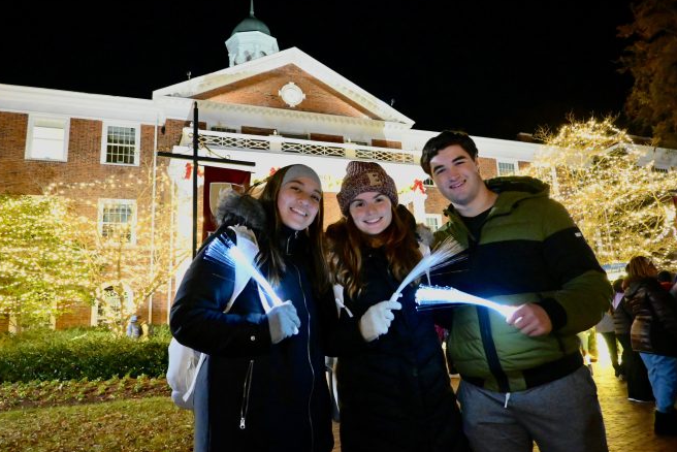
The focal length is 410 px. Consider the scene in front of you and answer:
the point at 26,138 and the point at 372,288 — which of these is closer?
the point at 372,288

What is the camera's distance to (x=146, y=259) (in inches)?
671

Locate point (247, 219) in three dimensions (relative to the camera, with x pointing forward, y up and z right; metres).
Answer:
(2.26, 0.04, -0.50)

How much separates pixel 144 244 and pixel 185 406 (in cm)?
1693

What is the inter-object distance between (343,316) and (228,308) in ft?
2.32

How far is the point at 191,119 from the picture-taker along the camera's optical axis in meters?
19.7

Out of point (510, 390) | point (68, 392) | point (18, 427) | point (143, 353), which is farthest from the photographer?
point (143, 353)

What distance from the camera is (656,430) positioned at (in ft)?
17.8

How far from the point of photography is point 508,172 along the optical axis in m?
25.6

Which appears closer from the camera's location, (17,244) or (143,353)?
(143,353)

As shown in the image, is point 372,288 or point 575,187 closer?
point 372,288

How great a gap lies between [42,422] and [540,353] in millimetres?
7587

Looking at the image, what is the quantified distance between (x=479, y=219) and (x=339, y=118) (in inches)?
827

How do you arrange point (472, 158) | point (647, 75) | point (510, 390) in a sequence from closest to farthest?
point (510, 390)
point (472, 158)
point (647, 75)

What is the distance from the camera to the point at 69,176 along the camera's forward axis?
17.9 metres

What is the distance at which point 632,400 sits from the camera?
280 inches

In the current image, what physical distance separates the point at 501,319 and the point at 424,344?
1.49 feet

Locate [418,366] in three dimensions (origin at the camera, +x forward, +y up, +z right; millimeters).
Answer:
(2355, -799, 454)

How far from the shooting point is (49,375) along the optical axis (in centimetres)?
976

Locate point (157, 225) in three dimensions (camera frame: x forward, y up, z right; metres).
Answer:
(17.43, 0.03, -7.73)

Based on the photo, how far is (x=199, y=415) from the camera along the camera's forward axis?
2043 mm

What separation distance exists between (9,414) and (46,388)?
200 cm

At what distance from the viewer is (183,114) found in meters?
20.0
